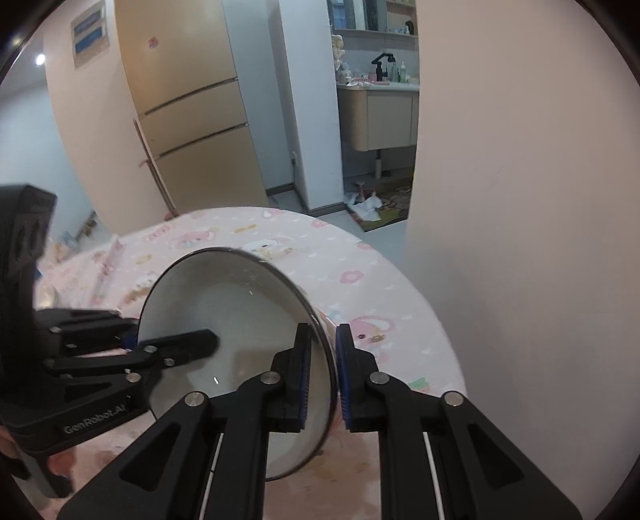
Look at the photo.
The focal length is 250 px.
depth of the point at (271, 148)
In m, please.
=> 1.620 meters.
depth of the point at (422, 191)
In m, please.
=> 0.390 meters.
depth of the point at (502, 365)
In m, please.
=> 0.271 meters.
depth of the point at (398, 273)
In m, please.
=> 0.285 meters.
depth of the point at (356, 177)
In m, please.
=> 1.951 meters.
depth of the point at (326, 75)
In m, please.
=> 0.987 meters.
